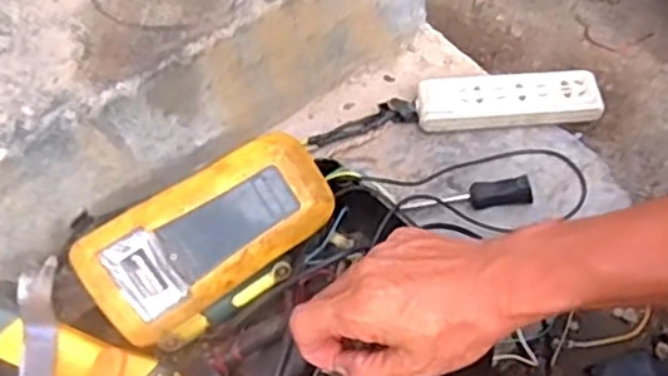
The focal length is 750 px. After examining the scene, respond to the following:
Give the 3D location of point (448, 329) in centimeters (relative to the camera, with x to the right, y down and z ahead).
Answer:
(6.5, 8.1, 42.3)

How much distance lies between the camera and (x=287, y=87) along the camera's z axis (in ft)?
2.443

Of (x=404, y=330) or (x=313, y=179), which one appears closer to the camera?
(x=404, y=330)

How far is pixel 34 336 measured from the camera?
536mm

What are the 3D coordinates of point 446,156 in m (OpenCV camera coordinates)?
(0.110, -0.031, 0.719)

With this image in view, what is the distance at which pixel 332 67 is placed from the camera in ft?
2.528

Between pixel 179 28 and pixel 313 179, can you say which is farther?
pixel 179 28

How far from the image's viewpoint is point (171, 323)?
548 millimetres

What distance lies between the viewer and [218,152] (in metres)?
0.735

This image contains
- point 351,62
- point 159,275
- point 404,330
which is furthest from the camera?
point 351,62

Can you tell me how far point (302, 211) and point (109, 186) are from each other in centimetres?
20.2

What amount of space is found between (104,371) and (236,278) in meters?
0.102

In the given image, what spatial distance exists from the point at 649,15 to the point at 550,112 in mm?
563

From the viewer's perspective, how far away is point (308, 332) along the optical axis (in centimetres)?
45.7

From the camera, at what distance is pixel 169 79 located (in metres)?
0.661

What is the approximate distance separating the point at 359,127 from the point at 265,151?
189 mm

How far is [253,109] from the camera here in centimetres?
73.7

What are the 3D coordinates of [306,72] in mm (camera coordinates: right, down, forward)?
(-24, -113, 750)

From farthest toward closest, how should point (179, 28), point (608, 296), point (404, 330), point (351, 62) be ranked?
point (351, 62) → point (179, 28) → point (404, 330) → point (608, 296)

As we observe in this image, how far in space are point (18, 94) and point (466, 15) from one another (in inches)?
29.28

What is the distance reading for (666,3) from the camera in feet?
3.822

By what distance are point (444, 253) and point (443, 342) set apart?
54mm

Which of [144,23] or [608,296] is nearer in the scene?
[608,296]
